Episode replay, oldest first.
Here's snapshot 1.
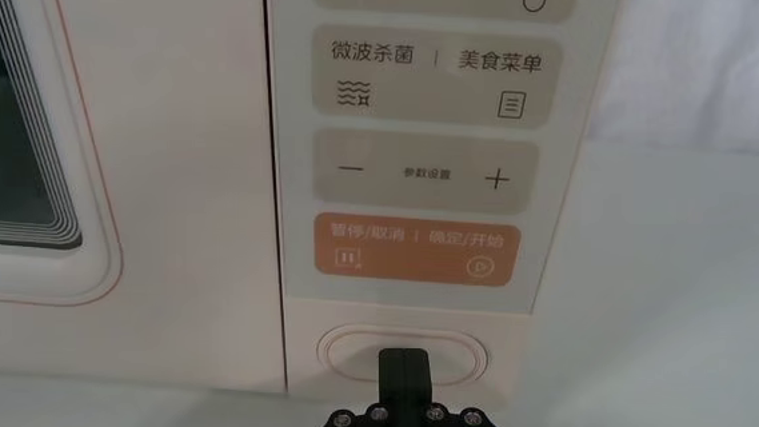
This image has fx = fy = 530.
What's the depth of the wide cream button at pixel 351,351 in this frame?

7.0 in

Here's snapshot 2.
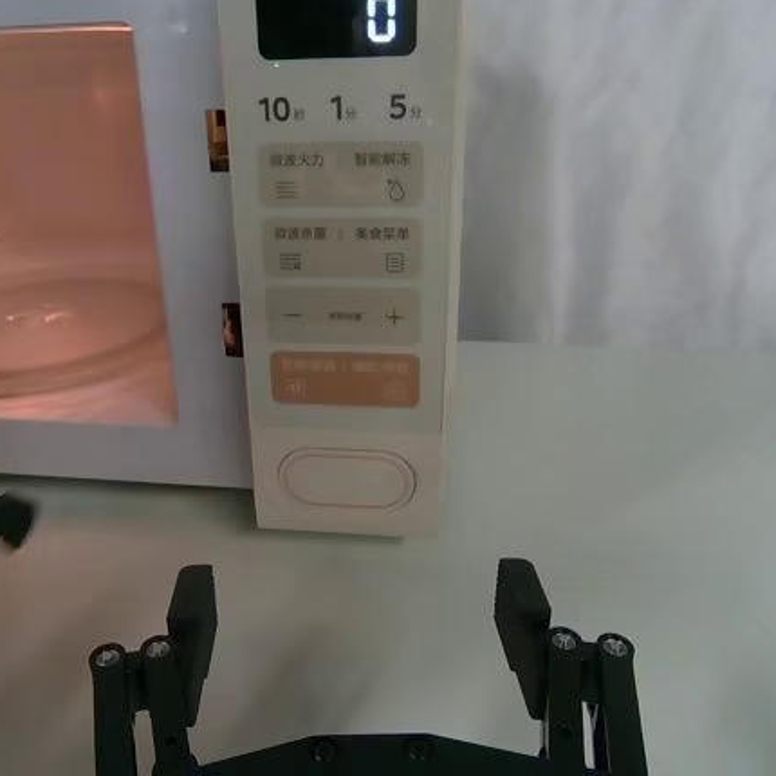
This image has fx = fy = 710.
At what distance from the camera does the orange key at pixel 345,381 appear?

11.0 in

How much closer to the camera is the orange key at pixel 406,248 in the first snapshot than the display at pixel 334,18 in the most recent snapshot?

3.1 in

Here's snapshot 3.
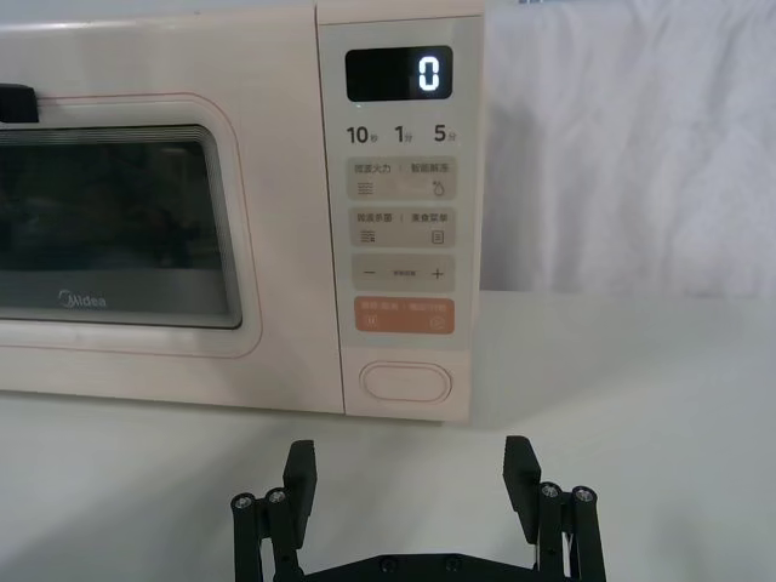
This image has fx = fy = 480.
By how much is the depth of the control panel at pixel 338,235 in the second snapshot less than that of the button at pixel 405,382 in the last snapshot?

1.6 in

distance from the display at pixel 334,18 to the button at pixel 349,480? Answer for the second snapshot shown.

6.9 in

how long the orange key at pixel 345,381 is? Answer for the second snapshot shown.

2.3 in

